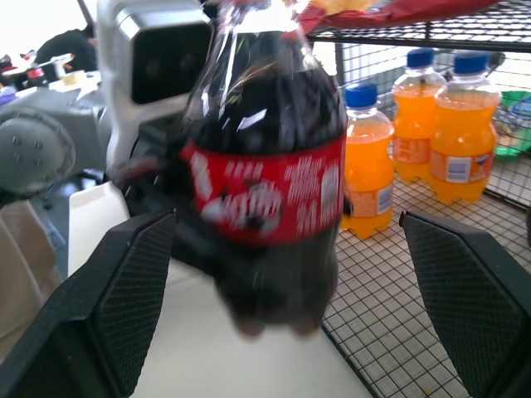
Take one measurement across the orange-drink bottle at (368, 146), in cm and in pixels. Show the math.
True size ≈ 16.1 cm
Endpoints: (366, 237), (371, 84)
Size in the image = √((371 − 366)² + (237 − 84)²) = 153 px
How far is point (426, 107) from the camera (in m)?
0.372
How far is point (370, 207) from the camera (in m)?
0.335
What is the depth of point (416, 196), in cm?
40.7
